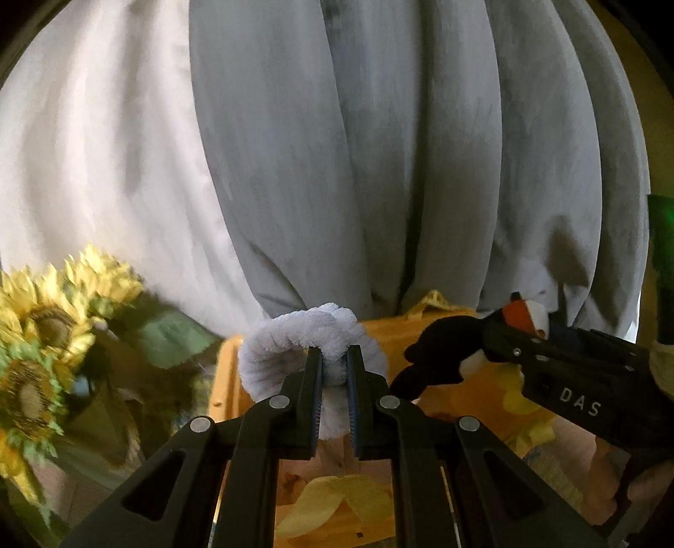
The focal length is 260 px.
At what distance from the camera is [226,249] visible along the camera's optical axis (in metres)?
0.303

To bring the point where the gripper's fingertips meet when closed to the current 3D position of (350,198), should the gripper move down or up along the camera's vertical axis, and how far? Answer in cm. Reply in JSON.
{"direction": "up", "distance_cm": 11.4}

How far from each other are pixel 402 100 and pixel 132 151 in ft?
0.895

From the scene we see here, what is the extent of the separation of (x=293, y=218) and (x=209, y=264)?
0.412 ft

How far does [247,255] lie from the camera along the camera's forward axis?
312 millimetres

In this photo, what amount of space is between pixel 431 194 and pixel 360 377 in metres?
0.225

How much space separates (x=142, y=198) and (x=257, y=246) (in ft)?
0.455

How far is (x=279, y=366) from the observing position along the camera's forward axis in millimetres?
137

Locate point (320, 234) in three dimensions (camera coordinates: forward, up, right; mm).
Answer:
(236, 48, -13)

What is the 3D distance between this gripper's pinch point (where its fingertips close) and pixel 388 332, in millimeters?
158

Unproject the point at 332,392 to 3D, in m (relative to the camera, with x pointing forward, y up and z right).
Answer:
(0.118, -0.051, -0.001)

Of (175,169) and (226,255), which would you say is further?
(226,255)

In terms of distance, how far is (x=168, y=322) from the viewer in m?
0.224

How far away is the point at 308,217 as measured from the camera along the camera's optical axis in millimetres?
226

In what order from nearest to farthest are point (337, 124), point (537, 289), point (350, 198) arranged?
1. point (337, 124)
2. point (350, 198)
3. point (537, 289)

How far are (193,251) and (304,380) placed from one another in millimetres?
234

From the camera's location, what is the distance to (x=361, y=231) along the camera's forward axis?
0.251 meters

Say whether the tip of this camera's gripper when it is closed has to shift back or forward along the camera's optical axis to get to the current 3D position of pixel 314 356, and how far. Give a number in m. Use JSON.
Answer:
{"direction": "back", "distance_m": 0.025}

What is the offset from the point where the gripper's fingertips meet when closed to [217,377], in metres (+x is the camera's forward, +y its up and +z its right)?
(0.061, -0.041, -0.097)

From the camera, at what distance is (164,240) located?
0.225m

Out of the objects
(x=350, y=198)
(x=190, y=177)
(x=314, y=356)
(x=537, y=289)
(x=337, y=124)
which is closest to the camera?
(x=314, y=356)

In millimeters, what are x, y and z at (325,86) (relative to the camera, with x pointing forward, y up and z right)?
(168, 165, -7)

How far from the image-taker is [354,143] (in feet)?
0.696

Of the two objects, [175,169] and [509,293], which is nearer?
[175,169]

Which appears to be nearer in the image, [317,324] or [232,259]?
[317,324]

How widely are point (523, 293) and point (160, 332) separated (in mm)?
504

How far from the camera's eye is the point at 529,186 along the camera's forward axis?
0.252m
